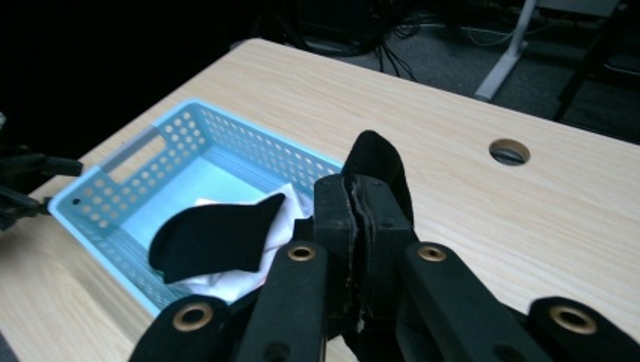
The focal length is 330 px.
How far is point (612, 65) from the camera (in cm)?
95.5
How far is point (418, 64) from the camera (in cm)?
163.4
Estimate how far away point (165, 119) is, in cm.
42.1
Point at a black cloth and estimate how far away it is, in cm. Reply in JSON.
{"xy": [207, 242], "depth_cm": 35.5}
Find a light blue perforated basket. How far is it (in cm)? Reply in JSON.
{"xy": [221, 160], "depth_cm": 47.4}
